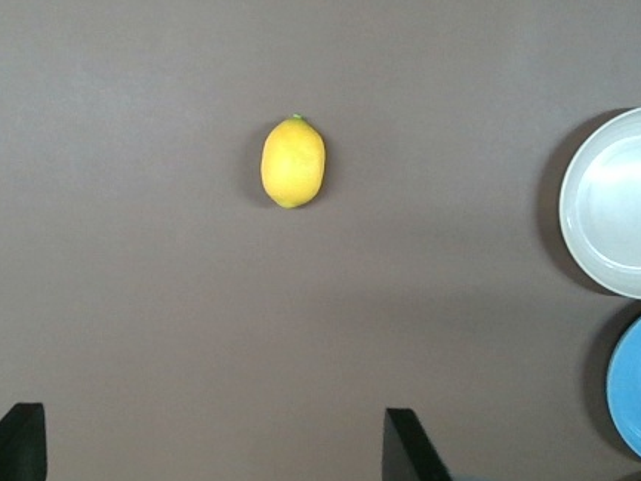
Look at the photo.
What width must the gripper clear to close on the lemon at [295, 150]? (Unit: centimetres)
6.0
The lemon at [295, 150] — how long is it? (Unit: centimetres)
8.9
Report the depth value at the lemon at [295, 150]. (Unit: centimetres)
55.1
